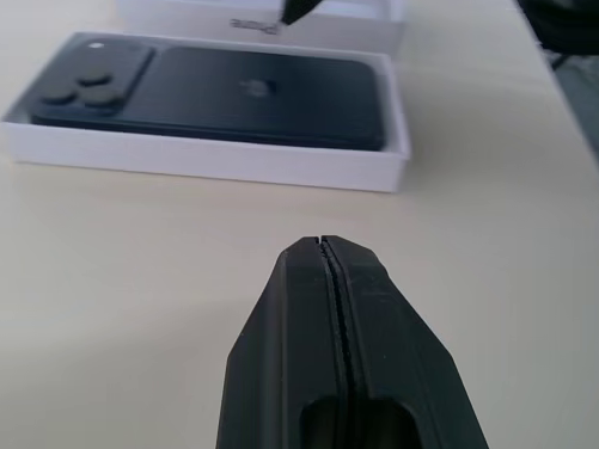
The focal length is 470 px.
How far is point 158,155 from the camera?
7.73 inches

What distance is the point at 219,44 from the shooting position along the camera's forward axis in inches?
9.42

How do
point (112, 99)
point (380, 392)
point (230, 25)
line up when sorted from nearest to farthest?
point (380, 392), point (112, 99), point (230, 25)

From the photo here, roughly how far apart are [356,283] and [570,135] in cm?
23.4

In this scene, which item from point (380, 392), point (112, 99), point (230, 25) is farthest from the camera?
point (230, 25)

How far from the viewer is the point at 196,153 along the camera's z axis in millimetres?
194

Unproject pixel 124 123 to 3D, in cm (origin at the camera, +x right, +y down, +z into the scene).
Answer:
(-7.2, -4.2, 19.0)

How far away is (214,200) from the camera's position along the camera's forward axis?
0.20m

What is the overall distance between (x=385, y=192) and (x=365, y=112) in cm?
3.6

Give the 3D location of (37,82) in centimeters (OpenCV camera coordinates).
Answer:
(-11.9, -6.5, 20.6)

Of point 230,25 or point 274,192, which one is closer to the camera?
point 274,192

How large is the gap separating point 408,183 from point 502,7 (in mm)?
240

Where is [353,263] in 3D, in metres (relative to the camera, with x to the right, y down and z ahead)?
(0.009, 0.006, 0.079)

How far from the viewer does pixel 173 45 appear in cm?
23.4

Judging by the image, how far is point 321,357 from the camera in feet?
0.20

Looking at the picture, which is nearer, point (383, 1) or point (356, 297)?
point (356, 297)

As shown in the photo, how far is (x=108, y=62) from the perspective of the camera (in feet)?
0.71

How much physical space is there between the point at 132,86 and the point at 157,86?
11 millimetres

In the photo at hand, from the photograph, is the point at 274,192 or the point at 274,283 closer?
the point at 274,283

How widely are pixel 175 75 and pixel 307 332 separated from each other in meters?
0.18

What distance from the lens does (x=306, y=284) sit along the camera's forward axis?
0.240 ft

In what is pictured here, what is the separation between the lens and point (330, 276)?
0.08 metres

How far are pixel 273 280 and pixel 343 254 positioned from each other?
13 mm
